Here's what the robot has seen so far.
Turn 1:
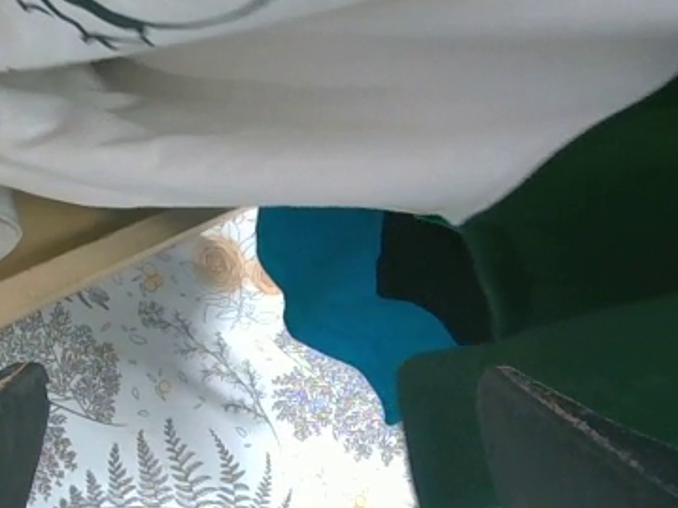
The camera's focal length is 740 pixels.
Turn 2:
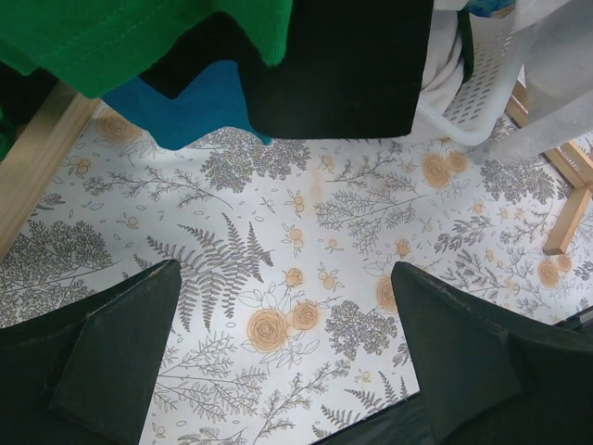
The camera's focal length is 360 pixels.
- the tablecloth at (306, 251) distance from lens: 14.9 inches
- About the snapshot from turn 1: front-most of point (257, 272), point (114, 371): point (114, 371)
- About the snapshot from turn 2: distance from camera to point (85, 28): 4.3 inches
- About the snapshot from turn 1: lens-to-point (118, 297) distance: 16.8 inches
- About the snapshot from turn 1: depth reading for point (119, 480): 15.5 inches
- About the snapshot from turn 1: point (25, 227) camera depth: 15.5 inches
